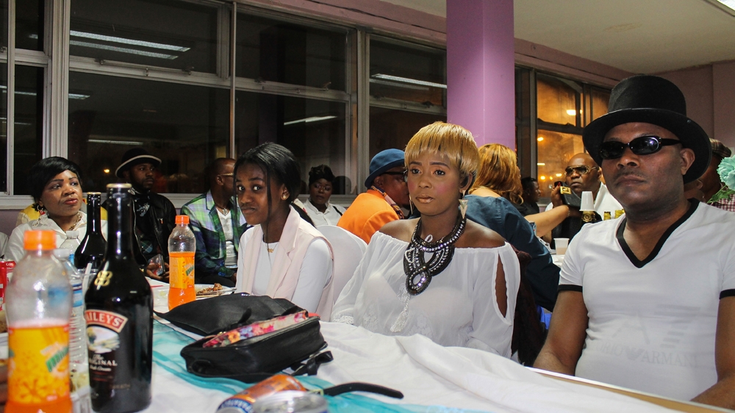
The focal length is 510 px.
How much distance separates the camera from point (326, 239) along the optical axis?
198 centimetres

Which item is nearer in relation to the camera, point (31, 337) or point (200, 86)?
point (31, 337)

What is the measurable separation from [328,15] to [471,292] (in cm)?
496

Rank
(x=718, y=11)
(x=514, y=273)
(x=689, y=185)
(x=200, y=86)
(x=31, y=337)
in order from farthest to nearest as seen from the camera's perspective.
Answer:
(x=718, y=11), (x=200, y=86), (x=689, y=185), (x=514, y=273), (x=31, y=337)

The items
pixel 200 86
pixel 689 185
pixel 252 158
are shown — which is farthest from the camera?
pixel 200 86

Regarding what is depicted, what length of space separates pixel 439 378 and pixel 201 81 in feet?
16.4

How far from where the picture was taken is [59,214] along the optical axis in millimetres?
2850

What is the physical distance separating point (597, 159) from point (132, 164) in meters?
3.95

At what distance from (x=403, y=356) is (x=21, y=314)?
657mm

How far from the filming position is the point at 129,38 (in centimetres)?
499

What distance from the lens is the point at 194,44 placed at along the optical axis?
17.5ft

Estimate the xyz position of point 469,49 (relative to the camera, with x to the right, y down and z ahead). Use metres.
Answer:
(1.00, -1.55, 5.02)

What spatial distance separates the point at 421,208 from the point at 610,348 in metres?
0.71

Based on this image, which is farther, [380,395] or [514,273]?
[514,273]

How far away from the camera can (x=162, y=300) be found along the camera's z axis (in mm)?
1855

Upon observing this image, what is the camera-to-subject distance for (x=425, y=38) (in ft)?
21.6

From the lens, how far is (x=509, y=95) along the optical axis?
5148mm

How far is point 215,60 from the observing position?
212 inches

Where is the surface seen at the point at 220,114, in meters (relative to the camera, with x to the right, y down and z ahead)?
(-1.59, -1.00, 5.50)

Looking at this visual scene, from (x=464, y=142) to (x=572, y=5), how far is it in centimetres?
526

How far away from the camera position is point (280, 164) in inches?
80.9

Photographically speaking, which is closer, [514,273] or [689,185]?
[514,273]

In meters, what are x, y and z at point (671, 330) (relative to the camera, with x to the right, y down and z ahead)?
(0.78, 0.32, 1.30)
